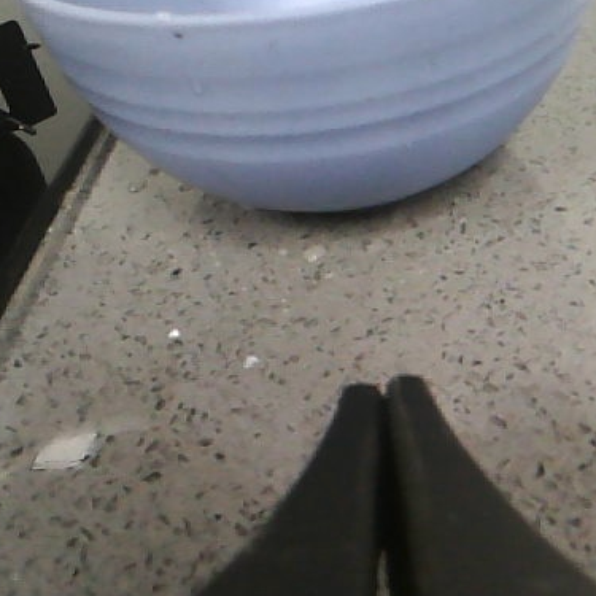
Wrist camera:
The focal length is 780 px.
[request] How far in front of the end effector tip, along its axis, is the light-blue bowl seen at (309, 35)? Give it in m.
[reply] ~0.039 m
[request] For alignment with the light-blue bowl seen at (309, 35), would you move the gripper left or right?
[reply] Left
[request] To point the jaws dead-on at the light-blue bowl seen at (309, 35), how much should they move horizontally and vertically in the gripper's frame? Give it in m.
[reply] 0.014 m to the left and 0.055 m up
